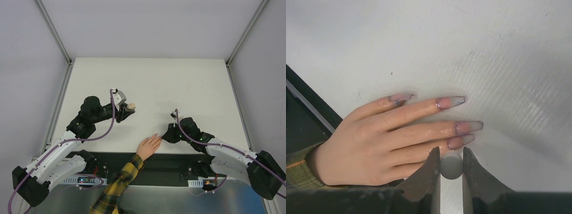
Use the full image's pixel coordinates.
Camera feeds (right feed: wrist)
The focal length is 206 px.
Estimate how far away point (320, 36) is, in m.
0.279
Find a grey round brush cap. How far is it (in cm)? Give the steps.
Location: (452, 166)
Opposite edges: (451, 150), (451, 179)
Span in pixels = 179 - 150 = 29 px
Real span: about 1.8 cm
Distance from the camera = focal length * real span / span in pixels = 206 * 1.8 / 29 = 12.8 cm
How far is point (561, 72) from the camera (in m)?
0.145
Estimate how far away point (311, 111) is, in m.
0.304
